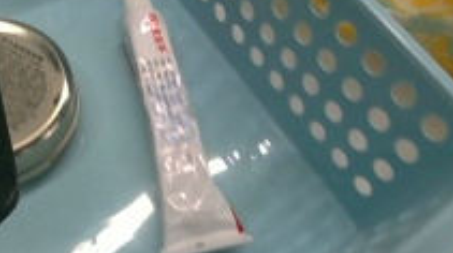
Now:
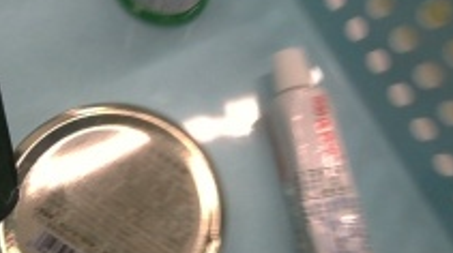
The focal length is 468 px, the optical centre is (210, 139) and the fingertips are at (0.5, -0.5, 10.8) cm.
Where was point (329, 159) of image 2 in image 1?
[160, 54]
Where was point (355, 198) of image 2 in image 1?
[179, 78]
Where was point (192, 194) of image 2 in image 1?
[45, 73]
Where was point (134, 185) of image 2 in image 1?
[1, 68]
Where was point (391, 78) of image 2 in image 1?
out of view
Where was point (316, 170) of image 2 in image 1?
[151, 62]
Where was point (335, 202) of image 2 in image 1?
[166, 82]
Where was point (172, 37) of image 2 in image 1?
out of view
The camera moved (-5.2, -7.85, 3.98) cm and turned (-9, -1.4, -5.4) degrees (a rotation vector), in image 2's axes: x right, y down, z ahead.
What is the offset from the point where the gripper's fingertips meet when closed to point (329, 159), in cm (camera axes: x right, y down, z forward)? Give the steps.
In image 1: (160, 54)
Lens distortion: small
Without the rotation = (160, 54) rotated by (9, 1.4, 5.4) degrees = (182, -29)
Disparity in y = -29 − 159 = -188 px
Pixels from centre = -29 − 139 = -168 px
Depth = (focal length × move down − pixels from centre × move ahead) ÷ disparity = (468 × (-7.85) − (-168) × 3.98) ÷ (-188) = (-3673.8 − (-668.64)) ÷ (-188) = -3005.16 ÷ (-188) = 16.0 cm
Right of the camera = (x − centre x) × depth ÷ focal length = (329 − 210) × 16.0 ÷ 468 = 4.1 cm
Down from the camera = (y − centre y) × depth ÷ focal length = (159 − 139) × 16.0 ÷ 468 = 0.7 cm
Offset = (right, down, depth) − fingertips = (4.1, 0.7, 16.0) − (0.5, -0.5, 10.8) = (3.6, 1.2, 5.2) cm
Would closing now pinch that exact spot? no
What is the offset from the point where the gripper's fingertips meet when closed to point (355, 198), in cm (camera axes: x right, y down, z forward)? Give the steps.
In image 1: (179, 78)
Lens distortion: small
Without the rotation = (179, 78) rotated by (9, 1.4, 5.4) degrees = (199, -1)
Disparity in y = -1 − 198 = -199 px
Pixels from centre = -1 − 139 = -140 px
Depth = (focal length × move down − pixels from centre × move ahead) ÷ disparity = (468 × (-7.85) − (-140) × 3.98) ÷ (-199) = (-3673.8 − (-557.2)) ÷ (-199) = -3116.6 ÷ (-199) = 15.7 cm
Right of the camera = (x − centre x) × depth ÷ focal length = (355 − 210) × 15.7 ÷ 468 = 4.9 cm
Down from the camera = (y − centre y) × depth ÷ focal length = (198 − 139) × 15.7 ÷ 468 = 2.0 cm
Offset = (right, down, depth) − fingertips = (4.9, 2.0, 15.7) − (0.5, -0.5, 10.8) = (4.4, 2.5, 4.9) cm
Would closing now pinch that exact spot? no
